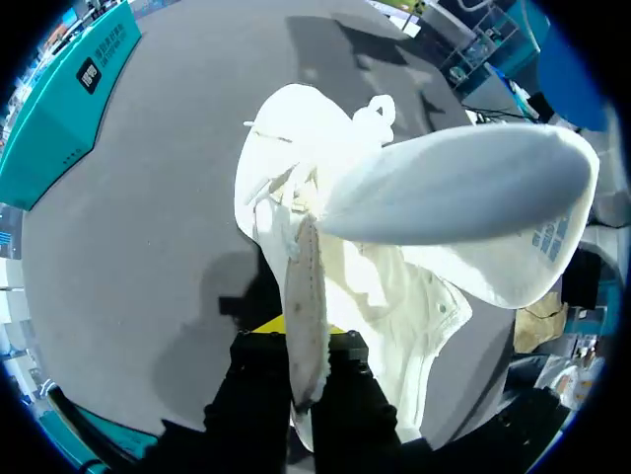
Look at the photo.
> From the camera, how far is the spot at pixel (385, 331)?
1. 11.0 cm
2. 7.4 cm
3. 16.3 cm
3. 16.3 cm
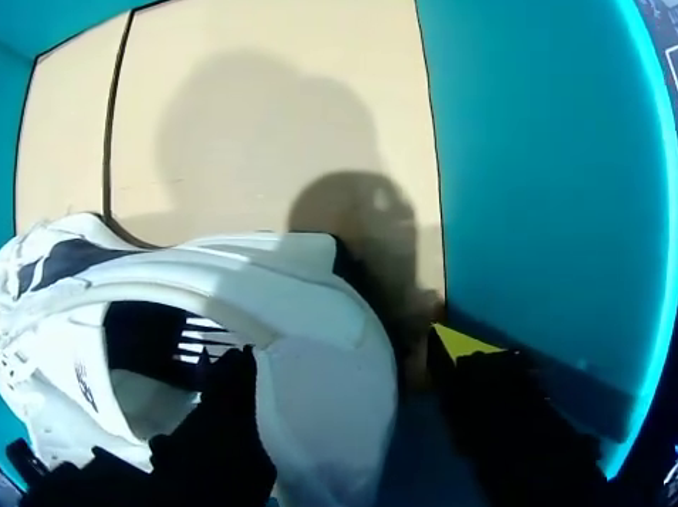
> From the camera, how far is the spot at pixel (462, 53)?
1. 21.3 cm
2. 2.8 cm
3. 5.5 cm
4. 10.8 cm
4. 10.8 cm
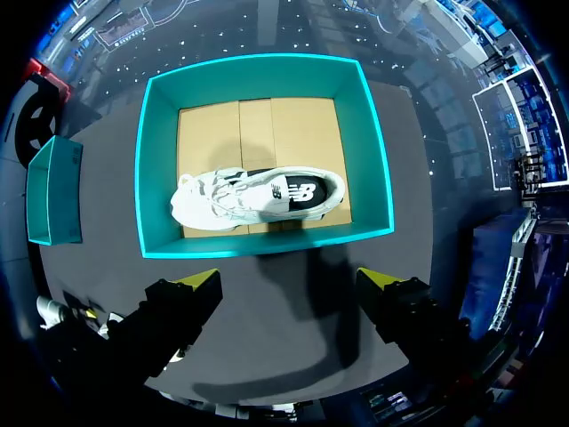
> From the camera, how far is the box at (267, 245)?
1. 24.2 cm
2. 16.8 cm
1. 24.2 cm
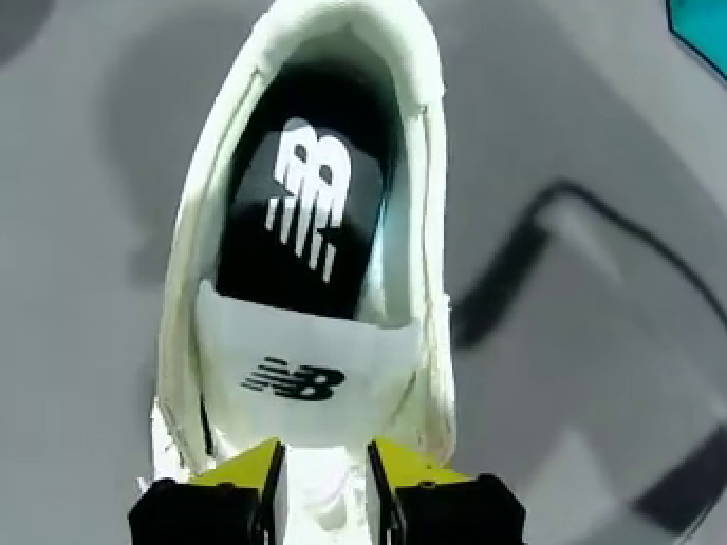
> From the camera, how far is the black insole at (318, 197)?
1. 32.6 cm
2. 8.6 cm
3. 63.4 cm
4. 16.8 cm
4. 16.8 cm
